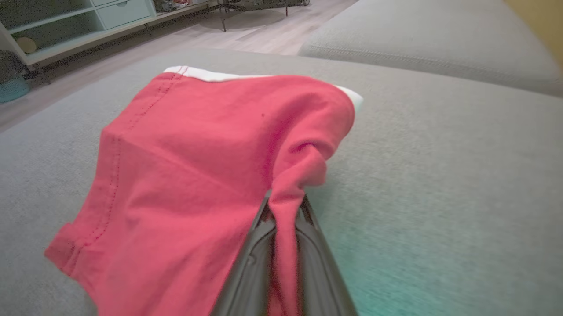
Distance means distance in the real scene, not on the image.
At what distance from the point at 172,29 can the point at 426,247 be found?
256.5cm

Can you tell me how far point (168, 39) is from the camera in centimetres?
184.0

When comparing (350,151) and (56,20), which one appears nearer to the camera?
(350,151)

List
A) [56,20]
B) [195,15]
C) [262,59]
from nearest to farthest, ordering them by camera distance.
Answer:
[262,59]
[56,20]
[195,15]

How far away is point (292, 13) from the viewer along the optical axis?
7.098 ft

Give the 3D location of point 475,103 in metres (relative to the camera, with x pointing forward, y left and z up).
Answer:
(0.210, -0.193, 0.053)

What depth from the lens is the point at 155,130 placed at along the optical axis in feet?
0.38

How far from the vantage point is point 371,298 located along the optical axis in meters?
0.11

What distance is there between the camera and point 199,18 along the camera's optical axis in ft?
7.52

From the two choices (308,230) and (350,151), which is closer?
(308,230)

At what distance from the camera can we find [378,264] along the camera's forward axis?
0.380 ft

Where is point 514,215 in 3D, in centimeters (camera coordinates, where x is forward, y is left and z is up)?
(12.5, -14.1, -3.5)

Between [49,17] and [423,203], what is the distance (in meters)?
2.24

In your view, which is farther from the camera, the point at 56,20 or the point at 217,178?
the point at 56,20

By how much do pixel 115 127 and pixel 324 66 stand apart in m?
0.27

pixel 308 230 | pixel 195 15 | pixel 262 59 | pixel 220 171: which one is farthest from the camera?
pixel 195 15

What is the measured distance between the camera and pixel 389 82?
0.832 ft

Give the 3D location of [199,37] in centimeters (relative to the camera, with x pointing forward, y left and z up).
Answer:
(179.8, 67.7, 100.5)

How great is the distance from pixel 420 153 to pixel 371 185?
52mm

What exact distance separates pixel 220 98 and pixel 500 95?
285mm

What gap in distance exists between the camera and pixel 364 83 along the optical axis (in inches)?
10.07

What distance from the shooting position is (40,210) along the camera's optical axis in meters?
0.17

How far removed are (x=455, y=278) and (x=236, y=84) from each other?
15.7 centimetres
